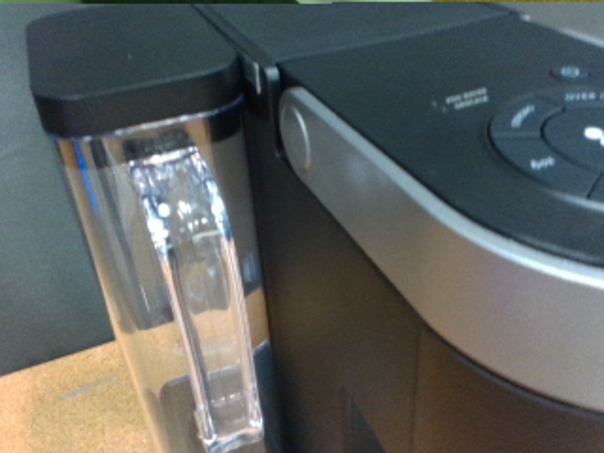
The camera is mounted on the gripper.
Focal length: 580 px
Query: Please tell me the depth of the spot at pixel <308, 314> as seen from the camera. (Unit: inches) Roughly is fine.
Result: I'd estimate 10 in.
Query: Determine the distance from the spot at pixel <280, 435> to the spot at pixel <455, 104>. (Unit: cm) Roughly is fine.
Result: The distance is about 26 cm.
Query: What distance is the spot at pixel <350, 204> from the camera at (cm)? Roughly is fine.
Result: The depth is 17 cm.
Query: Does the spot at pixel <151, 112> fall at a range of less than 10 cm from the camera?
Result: nope
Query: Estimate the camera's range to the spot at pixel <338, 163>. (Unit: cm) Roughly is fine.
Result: Around 17 cm.
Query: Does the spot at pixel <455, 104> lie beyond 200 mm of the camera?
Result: nope
